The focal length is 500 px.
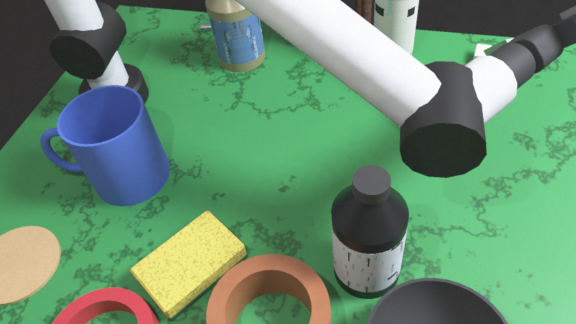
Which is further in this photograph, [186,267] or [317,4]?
[186,267]

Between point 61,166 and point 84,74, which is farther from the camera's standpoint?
point 84,74

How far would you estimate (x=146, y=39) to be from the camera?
2.597 feet

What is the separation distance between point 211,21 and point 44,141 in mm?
263

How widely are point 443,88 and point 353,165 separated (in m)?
0.206

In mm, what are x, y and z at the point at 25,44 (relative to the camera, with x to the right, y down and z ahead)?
(-1078, -485, 2062)

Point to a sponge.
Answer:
(188, 264)

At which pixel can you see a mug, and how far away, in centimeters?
(117,159), 52.3 centimeters

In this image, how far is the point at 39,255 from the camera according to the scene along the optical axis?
0.545m

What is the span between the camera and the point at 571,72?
65.7cm

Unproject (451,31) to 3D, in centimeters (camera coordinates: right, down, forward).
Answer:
(60.5, -48.2, 186.0)

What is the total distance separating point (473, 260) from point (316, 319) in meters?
0.180

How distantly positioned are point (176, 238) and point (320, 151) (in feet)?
0.662

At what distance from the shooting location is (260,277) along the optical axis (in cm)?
46.9

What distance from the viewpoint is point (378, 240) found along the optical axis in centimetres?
40.5

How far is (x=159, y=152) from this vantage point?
0.575 m

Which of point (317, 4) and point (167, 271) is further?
point (167, 271)

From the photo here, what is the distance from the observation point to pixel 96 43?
0.589 meters

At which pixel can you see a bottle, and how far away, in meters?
(368, 234), 0.403 meters

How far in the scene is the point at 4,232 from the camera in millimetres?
574
